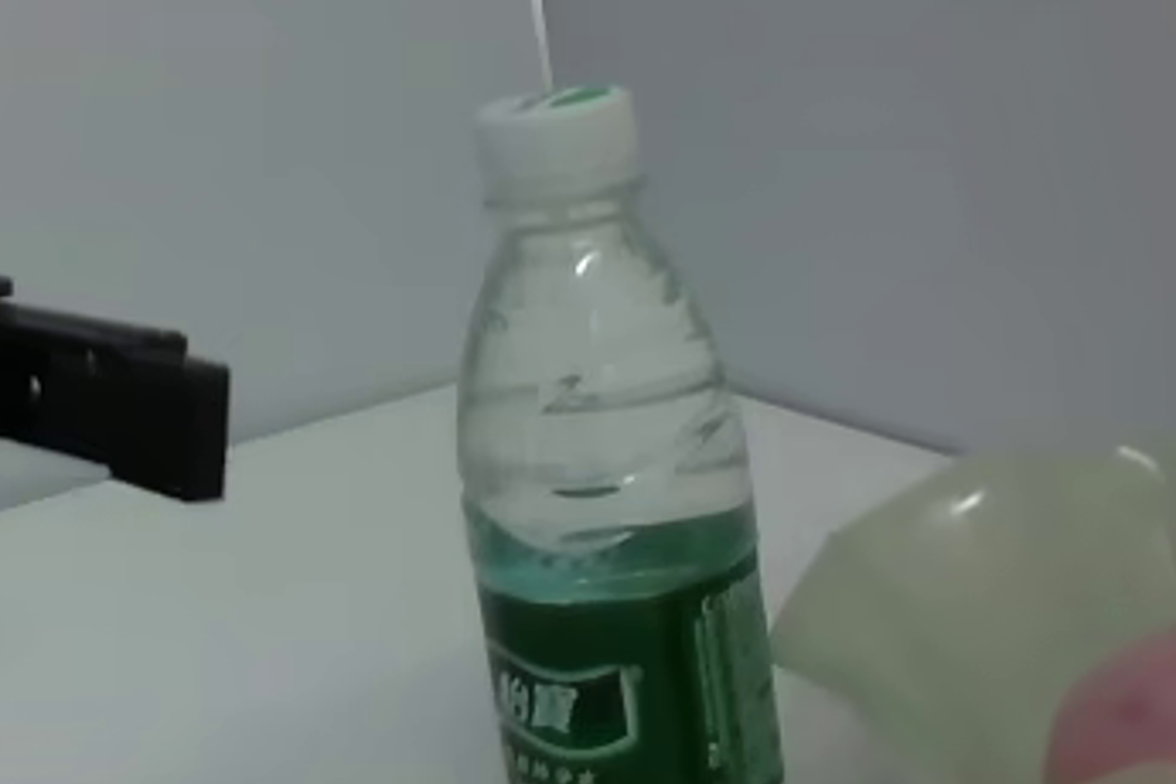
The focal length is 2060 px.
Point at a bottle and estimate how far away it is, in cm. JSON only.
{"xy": [605, 465], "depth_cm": 40.0}
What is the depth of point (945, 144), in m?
0.661
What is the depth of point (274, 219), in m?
0.855
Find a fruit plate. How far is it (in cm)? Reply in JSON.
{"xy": [952, 611], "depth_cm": 48.5}
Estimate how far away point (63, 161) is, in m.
0.818
